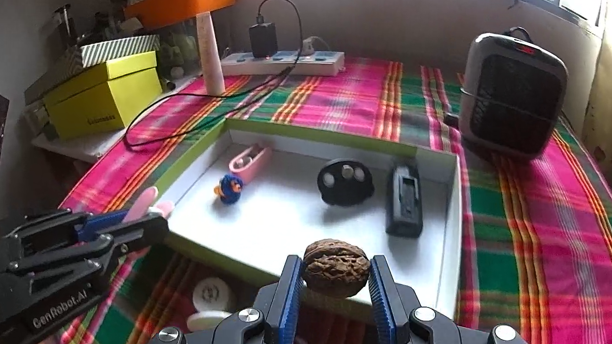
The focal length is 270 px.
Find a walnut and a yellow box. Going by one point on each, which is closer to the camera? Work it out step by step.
Walnut: pixel (335, 268), depth ≈ 10.6 cm
Yellow box: pixel (108, 105), depth ≈ 33.0 cm
Compare the depths: 10.6 < 33.0
Closer: walnut
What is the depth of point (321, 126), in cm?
30.9
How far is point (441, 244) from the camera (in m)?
0.191
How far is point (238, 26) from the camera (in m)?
0.576
